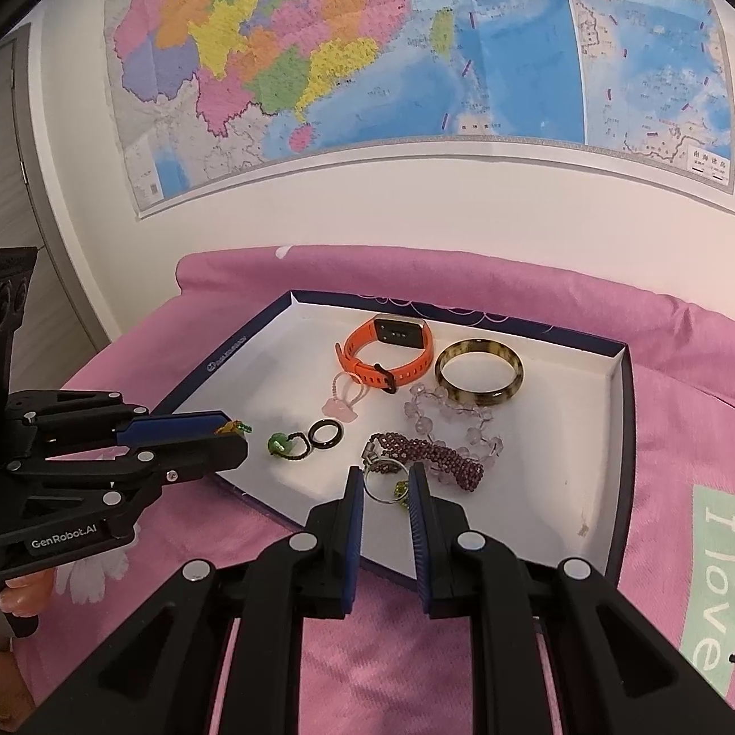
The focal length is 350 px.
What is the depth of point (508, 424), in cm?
20.2
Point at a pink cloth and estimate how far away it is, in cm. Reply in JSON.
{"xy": [386, 669], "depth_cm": 11.6}
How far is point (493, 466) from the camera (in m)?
0.184
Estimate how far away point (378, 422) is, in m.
0.220
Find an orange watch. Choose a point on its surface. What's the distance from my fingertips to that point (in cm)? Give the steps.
Where the fingertips would meet: at (386, 487), depth ≈ 12.9 cm
Orange watch: at (405, 333), depth ≈ 26.2 cm
Ahead = object depth − fingertip depth = 26.2 − 12.9 = 13.3 cm
Right of the fingertips ≈ 1.5 cm
Down from the fingertips ≈ -8.1 cm
Straight-line distance = √(ahead² + right² + down²) = √(13.3² + 1.5² + (-8.1)²) = 15.6 cm
